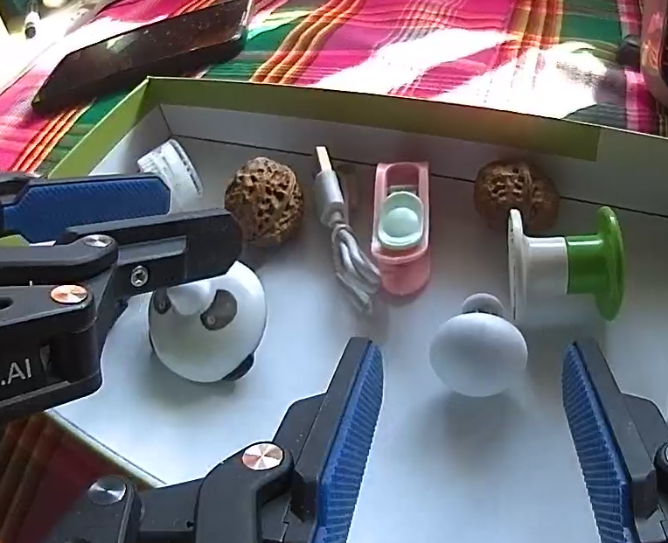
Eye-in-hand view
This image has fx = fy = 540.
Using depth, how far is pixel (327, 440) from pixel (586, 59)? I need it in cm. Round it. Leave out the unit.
24
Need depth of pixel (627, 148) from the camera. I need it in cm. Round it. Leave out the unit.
15
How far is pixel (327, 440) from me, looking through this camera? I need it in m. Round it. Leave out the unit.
0.09
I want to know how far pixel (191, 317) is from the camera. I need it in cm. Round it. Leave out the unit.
16
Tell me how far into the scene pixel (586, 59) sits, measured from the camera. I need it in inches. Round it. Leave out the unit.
9
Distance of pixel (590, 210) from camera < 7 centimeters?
no
